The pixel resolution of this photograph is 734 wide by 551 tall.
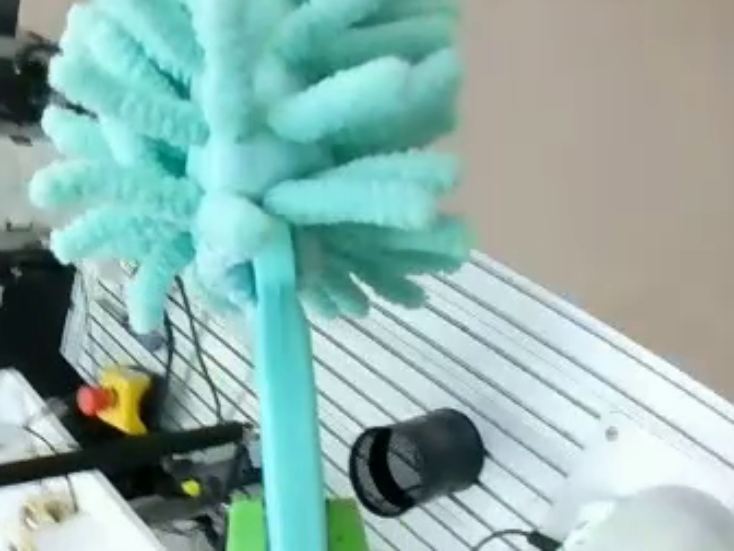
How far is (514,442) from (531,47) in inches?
13.64

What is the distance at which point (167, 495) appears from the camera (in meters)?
0.961

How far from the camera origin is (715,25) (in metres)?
0.425

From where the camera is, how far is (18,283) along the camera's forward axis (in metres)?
2.133

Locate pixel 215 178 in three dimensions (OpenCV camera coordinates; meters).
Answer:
(-0.028, -0.018, 0.143)

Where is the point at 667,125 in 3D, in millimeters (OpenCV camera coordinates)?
(184, -92, 451)

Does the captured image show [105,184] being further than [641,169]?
No

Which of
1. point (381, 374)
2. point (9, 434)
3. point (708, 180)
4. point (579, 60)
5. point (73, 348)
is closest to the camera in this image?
point (708, 180)

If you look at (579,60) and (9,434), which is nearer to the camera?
(579,60)

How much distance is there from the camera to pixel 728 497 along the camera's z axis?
1.785 feet

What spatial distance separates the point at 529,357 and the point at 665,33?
1.037 feet

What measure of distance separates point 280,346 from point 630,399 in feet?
1.734

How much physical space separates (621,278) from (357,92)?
37.5cm

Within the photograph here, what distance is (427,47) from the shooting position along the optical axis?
0.494 ft

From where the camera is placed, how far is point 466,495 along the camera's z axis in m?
0.710

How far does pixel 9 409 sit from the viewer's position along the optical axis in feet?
3.530

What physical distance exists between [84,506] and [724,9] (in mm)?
915

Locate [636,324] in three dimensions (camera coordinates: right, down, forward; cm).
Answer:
(16.8, 2.8, 46.7)

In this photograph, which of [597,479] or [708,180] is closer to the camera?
[708,180]

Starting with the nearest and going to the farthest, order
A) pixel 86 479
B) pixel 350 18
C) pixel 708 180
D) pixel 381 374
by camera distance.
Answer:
1. pixel 350 18
2. pixel 708 180
3. pixel 381 374
4. pixel 86 479

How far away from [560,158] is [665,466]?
0.263 m

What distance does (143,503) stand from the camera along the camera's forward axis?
0.953 metres

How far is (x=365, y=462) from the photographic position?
26.36 inches
